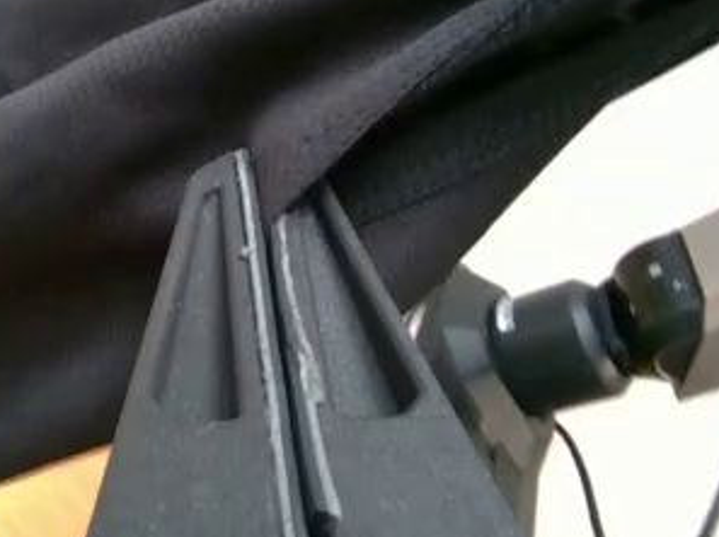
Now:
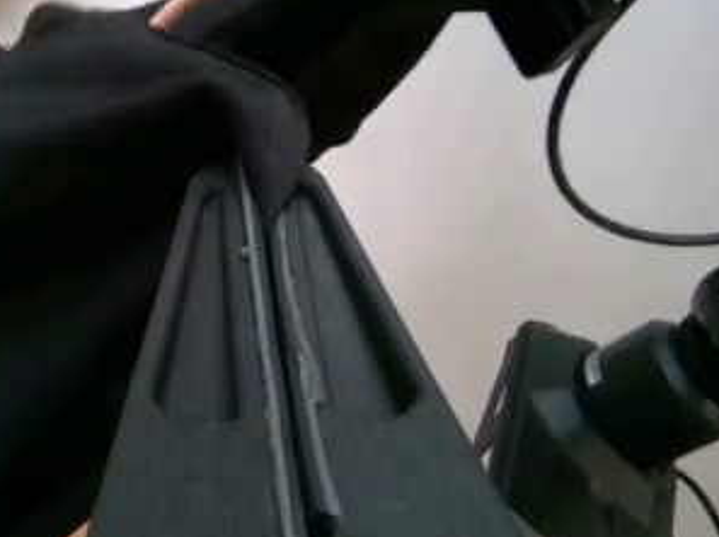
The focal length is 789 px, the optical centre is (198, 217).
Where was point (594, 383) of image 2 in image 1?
[505, 330]
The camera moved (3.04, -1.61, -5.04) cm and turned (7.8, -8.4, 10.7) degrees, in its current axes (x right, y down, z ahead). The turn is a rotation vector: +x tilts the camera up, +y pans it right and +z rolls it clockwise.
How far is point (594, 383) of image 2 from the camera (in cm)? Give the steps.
Match in image 1: (505, 330)
Lens distortion: small
Without the rotation = (505, 330) rotated by (-7.8, 8.4, -10.7) degrees = (685, 378)
Shift in x = 685 - 594 = 91 px
Pixels from centre = 685 - 198 = 487 px
Depth = (focal length × move right - pixels from centre × move ahead) / shift = (789 × 3.04 - 487 × (-5.04)) / 91 = (2398.56 - (-2454.48)) / 91 = 4853.04 / 91 = 53.3 cm
